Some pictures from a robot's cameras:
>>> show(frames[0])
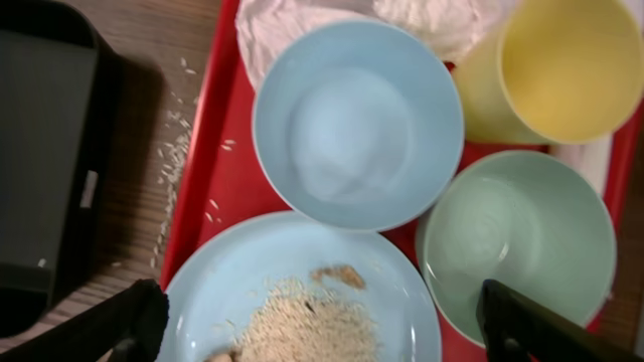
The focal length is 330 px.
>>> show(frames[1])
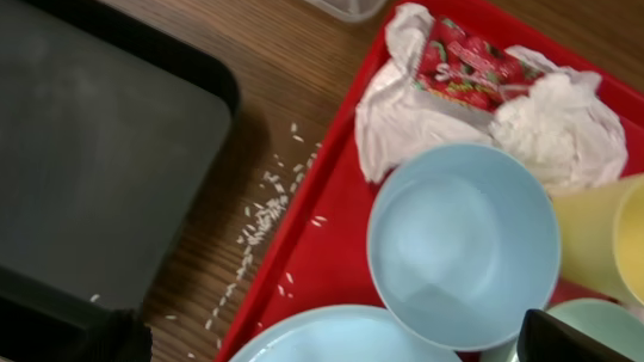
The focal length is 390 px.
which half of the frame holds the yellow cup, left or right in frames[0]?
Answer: right
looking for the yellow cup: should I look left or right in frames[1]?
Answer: right
